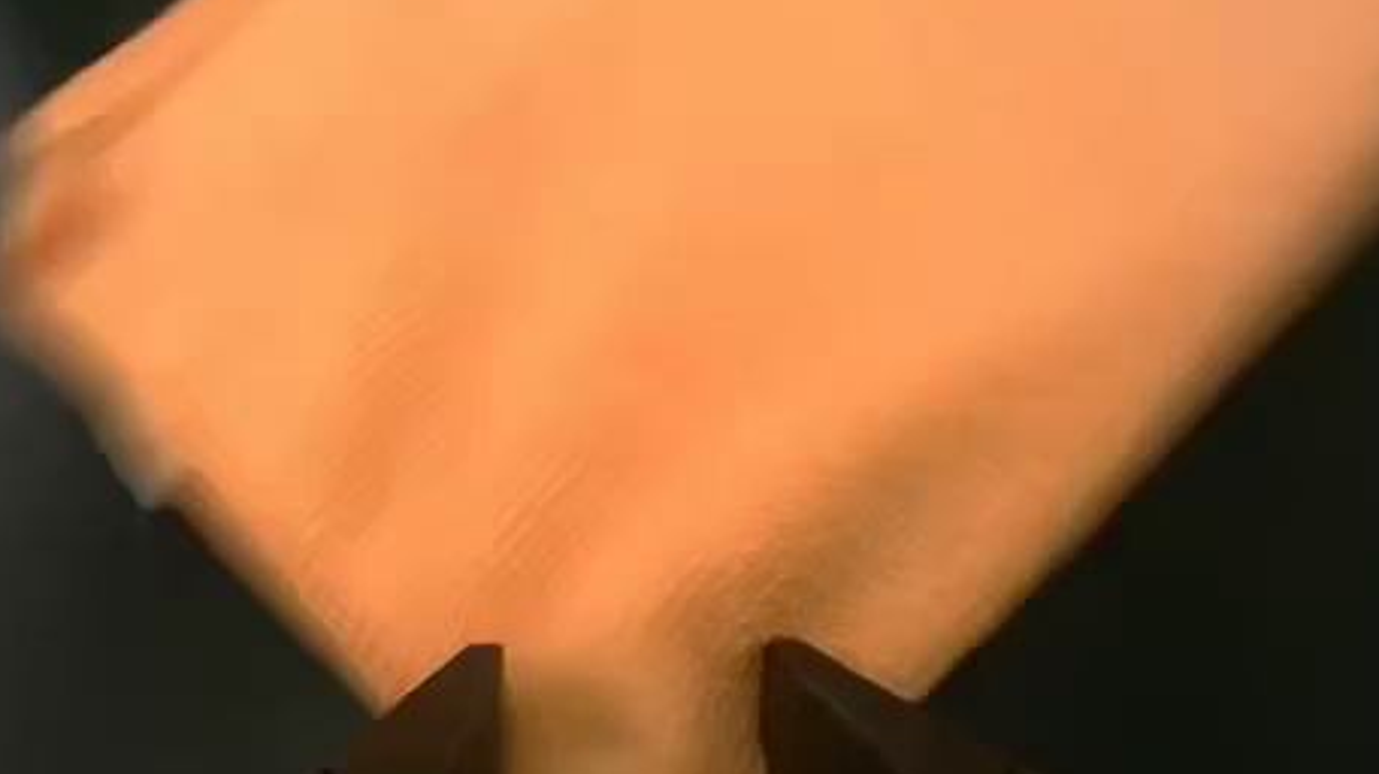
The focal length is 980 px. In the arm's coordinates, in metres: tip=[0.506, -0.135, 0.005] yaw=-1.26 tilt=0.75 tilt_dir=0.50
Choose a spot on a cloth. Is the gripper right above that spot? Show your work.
Cloth: pixel (645, 312)
Going straight down, the gripper lands at: (640, 693)
Error right in the picture: about 0.003 m
Error up in the picture: about 0.047 m
Picture right, in the arm's axes = (cos(yaw), sin(yaw)) = (cos(-1.26), sin(-1.26)) = (0.306, -0.952)
Picture up, in the arm's axes = (-sin(yaw), cos(yaw)) = (0.952, 0.306)
Move = error right * picture right + error up * picture up = 0.003 * (0.306, -0.952) + 0.047 * (0.952, 0.306) = (0.046, 0.012) m
New position = tip + move = (0.506, -0.135) + (0.046, 0.012) = (0.552, -0.123) m
Distance to move = sqrt(0.046^2 + 0.012^2) = 0.048 m
Lined up (within 0.02 m)? 0.048 >= 0.02, so no
